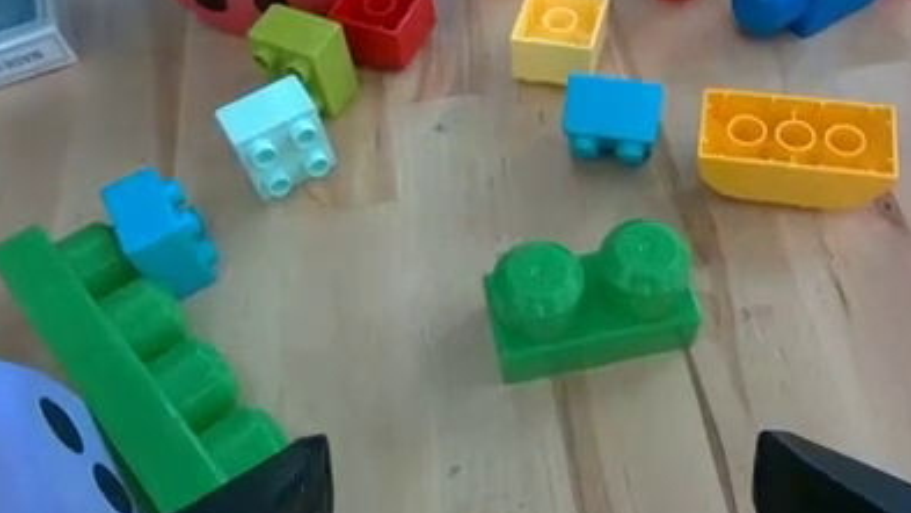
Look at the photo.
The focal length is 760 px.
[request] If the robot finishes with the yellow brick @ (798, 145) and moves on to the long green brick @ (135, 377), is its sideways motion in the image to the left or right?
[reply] left
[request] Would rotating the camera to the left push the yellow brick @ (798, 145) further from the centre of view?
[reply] yes
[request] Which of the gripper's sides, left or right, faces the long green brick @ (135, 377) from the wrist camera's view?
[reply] left
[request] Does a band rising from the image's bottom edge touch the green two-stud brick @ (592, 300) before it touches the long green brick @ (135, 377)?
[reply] no
